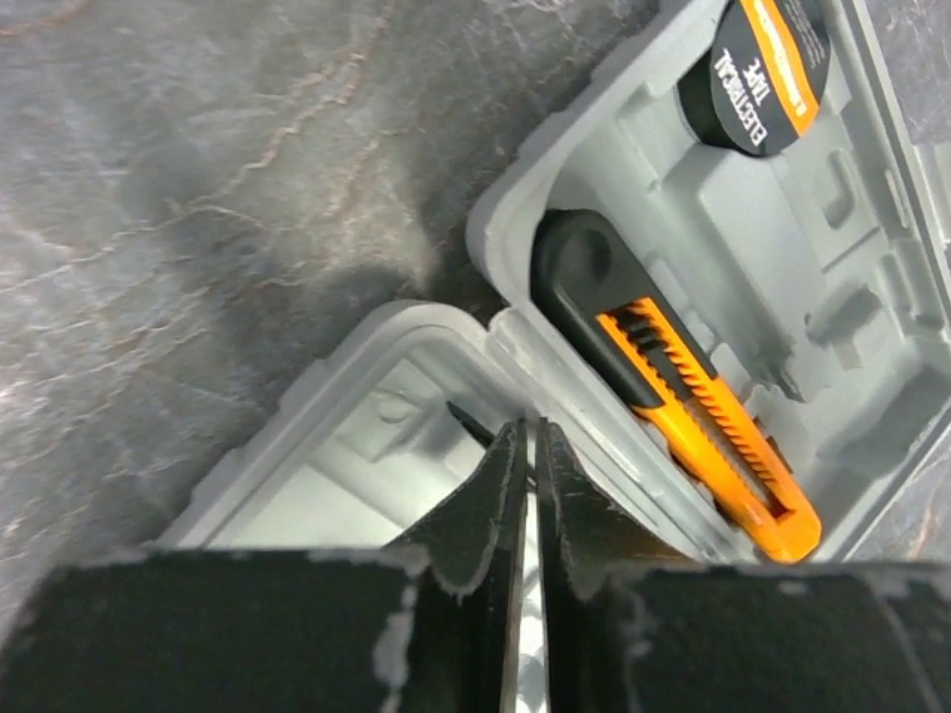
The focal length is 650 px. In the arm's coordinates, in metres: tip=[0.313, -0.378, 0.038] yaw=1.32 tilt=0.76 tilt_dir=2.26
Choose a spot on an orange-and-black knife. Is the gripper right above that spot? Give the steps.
Orange-and-black knife: at (596, 293)
Spot straight below the gripper: (482, 402)
Offset right in the image ≈ 0.020 m
Offset up in the image ≈ 0.031 m
Image right, in the arm's axes = (cos(yaw), sin(yaw)) = (cos(1.32), sin(1.32)) = (0.248, 0.969)
Image up, in the arm's axes = (-sin(yaw), cos(yaw)) = (-0.969, 0.248)
Move = offset right × image right + offset up × image up = 0.020 × (0.248, 0.969) + 0.031 × (-0.969, 0.248) = (-0.025, 0.027) m
Target = tip + move = (0.313, -0.378) + (-0.025, 0.027) = (0.288, -0.351) m
Length of the move = √((-0.025)² + 0.027²) = 0.037 m
Lined up (within 0.02 m)? 0.037 ≥ 0.02, so no
